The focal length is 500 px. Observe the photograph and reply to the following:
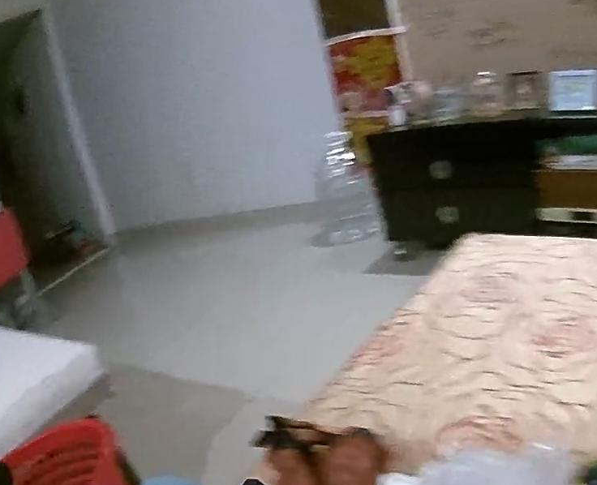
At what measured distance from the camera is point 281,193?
100.03 inches

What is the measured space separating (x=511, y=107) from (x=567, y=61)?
387 mm

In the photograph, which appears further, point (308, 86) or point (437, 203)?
point (308, 86)

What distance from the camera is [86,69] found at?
326.3cm

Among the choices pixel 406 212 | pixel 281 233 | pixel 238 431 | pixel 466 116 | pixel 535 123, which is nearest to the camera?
pixel 238 431

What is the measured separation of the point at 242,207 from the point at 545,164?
178.3cm

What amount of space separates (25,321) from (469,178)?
2549mm

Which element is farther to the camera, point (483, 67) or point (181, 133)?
point (181, 133)

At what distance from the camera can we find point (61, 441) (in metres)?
0.389

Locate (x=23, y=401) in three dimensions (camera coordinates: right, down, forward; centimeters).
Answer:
(-38.3, 18.1, 58.1)

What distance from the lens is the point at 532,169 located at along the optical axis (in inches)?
50.47

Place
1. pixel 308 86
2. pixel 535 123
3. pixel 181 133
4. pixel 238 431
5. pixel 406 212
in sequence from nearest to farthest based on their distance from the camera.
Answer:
1. pixel 238 431
2. pixel 535 123
3. pixel 406 212
4. pixel 308 86
5. pixel 181 133

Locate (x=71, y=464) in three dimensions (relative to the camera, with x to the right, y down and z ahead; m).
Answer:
(-0.217, 0.180, 0.390)

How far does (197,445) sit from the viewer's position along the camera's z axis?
1065 millimetres

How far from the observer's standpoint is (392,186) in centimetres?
154.1

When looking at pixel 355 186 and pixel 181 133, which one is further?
pixel 181 133

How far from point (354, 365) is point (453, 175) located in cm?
109.0

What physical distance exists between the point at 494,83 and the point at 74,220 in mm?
3758

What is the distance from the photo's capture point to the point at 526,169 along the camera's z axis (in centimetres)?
127.4

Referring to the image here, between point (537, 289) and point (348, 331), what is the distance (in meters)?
0.902

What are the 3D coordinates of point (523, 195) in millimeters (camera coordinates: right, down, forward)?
(614, -152, 1300)

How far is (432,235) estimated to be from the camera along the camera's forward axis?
1521 mm

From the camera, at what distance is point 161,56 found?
106.56 inches
